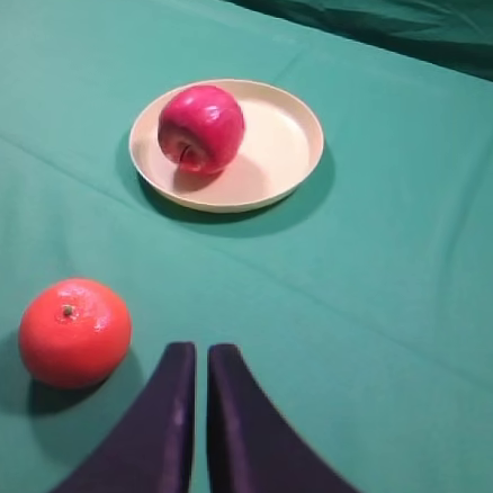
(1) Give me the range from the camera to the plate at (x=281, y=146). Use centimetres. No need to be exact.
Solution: 55 cm
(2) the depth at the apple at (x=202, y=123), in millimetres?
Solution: 467 mm
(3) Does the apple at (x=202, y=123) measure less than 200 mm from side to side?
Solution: yes
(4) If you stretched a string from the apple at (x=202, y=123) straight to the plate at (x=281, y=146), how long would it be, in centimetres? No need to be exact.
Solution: 11 cm
